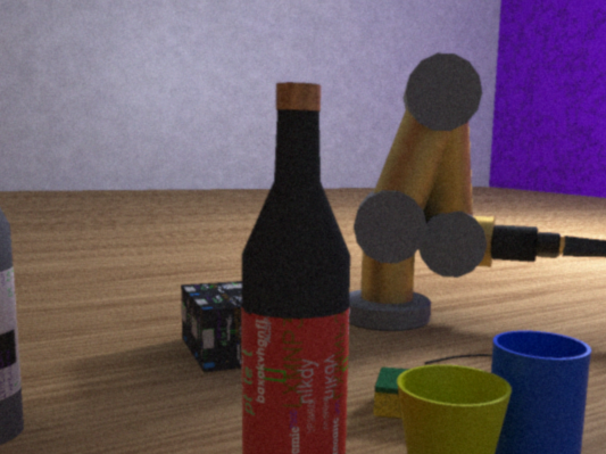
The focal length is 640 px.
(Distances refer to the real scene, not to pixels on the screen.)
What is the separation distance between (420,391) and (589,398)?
252 mm

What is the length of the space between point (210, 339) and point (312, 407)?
33.4cm

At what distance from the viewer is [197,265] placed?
140.3 cm

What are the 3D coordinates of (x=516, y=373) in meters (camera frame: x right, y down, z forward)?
(0.174, 0.119, 0.500)

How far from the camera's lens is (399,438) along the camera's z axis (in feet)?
1.86

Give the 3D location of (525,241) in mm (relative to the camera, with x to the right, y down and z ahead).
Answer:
(340, 22, 947)

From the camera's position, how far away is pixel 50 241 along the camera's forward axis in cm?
170.5

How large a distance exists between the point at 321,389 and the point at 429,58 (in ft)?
1.90

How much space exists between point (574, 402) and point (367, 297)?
0.47m

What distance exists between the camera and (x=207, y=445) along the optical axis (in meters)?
0.56

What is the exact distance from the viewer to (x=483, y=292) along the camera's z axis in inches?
45.87

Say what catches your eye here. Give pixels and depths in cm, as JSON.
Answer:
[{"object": "mug", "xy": [541, 401], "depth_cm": 49.1}]

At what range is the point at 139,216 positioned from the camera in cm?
230.7

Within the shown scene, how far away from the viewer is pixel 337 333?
428mm

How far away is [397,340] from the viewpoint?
2.841 ft
